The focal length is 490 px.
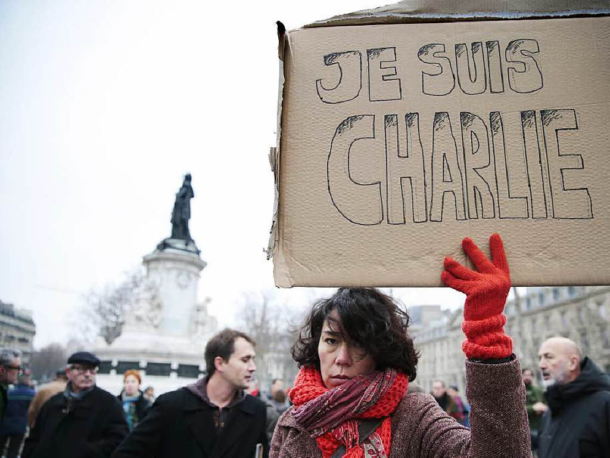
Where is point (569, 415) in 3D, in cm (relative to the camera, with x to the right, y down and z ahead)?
(195, 138, 363)

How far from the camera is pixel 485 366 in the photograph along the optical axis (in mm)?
1424

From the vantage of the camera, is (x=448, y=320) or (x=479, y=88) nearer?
(x=479, y=88)

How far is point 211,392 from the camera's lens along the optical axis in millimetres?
3594

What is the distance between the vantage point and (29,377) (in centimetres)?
997

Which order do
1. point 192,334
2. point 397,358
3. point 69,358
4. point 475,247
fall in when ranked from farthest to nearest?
point 192,334 > point 69,358 > point 397,358 > point 475,247

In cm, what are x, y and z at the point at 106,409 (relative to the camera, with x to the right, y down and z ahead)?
(-187, 170, 464)

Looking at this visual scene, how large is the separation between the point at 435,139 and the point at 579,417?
290cm

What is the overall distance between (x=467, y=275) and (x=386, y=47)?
2.99 ft

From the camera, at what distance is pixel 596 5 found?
1783 mm

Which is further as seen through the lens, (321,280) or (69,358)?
(69,358)

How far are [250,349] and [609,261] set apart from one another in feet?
9.45

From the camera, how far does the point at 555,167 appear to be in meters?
1.61

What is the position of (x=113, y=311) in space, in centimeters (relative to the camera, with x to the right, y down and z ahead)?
(-1471, 634, 3784)

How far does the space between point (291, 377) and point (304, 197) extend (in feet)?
175

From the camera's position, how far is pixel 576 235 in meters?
1.55

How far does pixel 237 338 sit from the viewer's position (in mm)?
3926

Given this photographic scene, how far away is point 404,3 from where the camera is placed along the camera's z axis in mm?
1823

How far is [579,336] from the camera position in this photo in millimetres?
36906

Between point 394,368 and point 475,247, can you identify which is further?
point 394,368

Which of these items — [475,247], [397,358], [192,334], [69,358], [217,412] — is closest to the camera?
[475,247]

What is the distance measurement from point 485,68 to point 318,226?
0.84 metres

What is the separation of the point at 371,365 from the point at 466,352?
0.53 m
